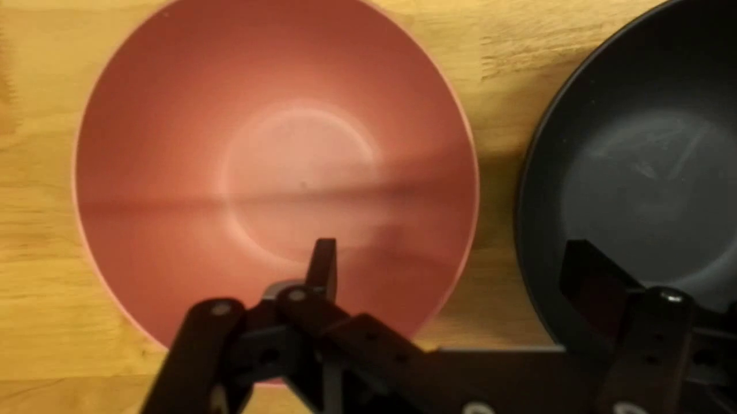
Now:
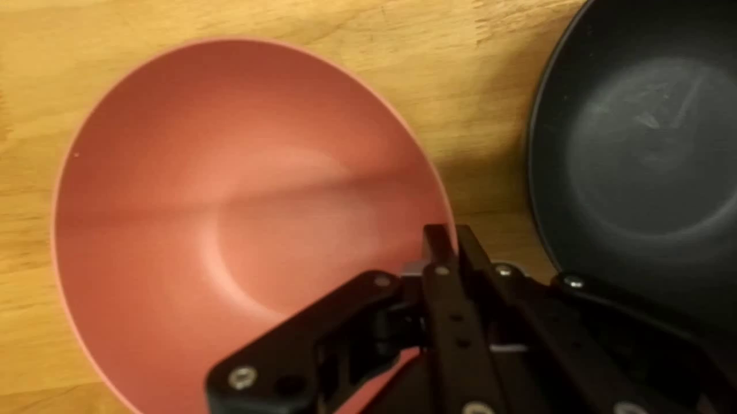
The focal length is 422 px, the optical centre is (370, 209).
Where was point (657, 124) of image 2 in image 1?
[655, 174]
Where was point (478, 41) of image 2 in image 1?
[483, 77]
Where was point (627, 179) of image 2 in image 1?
[619, 226]
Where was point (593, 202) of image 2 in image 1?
hidden
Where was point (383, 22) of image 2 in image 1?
hidden
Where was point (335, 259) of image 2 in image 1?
hidden
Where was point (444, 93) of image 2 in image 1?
hidden
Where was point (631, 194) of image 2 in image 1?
[622, 241]
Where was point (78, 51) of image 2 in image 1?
[91, 54]
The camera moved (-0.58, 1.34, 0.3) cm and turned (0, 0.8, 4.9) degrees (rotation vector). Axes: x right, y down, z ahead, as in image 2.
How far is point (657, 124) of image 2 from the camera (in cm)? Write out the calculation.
Same point in image 1: (655, 174)
Lens distortion: small
Without the rotation = (655, 174) rotated by (0, -0.8, -4.9) degrees = (643, 151)
Parallax in y = 151 - 124 = 27 px
Pixels from centre = 151 - 209 = -58 px
Depth = (focal length * move down - pixels from centre * move ahead) / parallax = (422 * 1.34 - (-58) * 0.3) / 27 = (565.48 - (-17.4)) / 27 = 582.88 / 27 = 21.6 cm
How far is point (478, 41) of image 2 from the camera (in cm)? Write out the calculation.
Same point in image 1: (483, 77)
Lens distortion: small
Without the rotation = (483, 77) rotated by (0, -0.8, -4.9) degrees = (465, 69)
Parallax in y = 69 - 41 = 28 px
Pixels from centre = 69 - 209 = -140 px
Depth = (focal length * move down - pixels from centre * move ahead) / parallax = (422 * 1.34 - (-140) * 0.3) / 28 = (565.48 - (-42)) / 28 = 607.48 / 28 = 21.7 cm
